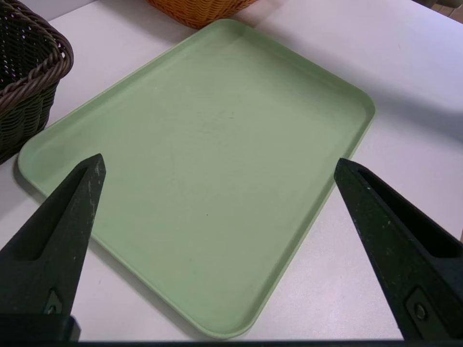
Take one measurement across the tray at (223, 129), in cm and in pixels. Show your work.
Actual size: about 27.3 cm
Edge pixels: (90, 100), (309, 227)
Apparent size = sqrt((309 - 90)^2 + (227 - 100)^2) = 253 px
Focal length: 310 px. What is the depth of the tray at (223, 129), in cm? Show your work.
Depth = focal length * actual size / apparent size = 310 * 27.3 / 253 = 33.5 cm
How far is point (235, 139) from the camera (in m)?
0.362
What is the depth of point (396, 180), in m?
0.365
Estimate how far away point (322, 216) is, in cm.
32.4
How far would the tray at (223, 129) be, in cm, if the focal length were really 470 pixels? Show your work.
Depth = focal length * actual size / apparent size = 470 * 27.3 / 253 = 50.7 cm
